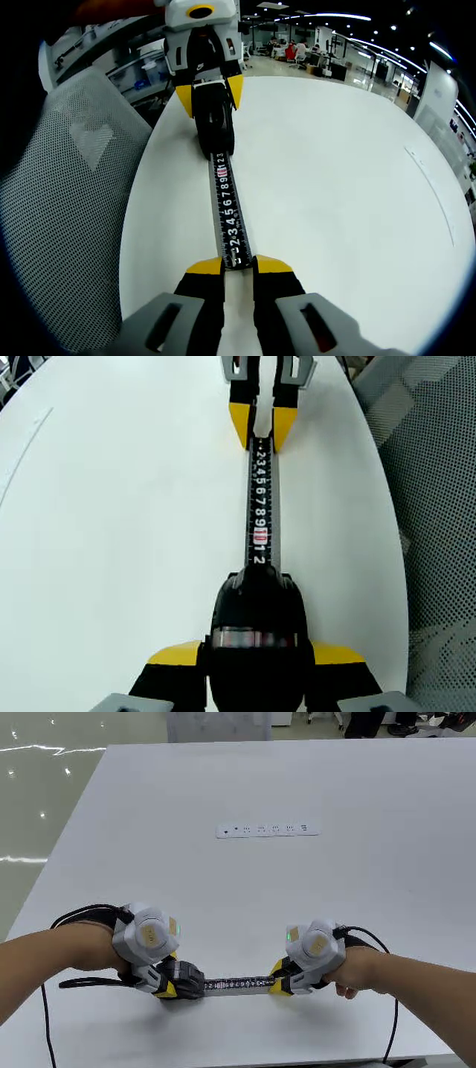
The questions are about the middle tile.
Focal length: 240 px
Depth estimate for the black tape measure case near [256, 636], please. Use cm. That's 9.1 cm.
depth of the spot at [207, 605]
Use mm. Roughly 180 mm from the viewpoint.
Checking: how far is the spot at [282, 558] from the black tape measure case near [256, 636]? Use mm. ~102 mm
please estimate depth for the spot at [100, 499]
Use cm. About 23.5 cm.
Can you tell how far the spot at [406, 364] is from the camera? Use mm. That's 185 mm.
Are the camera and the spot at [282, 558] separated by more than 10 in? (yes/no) no
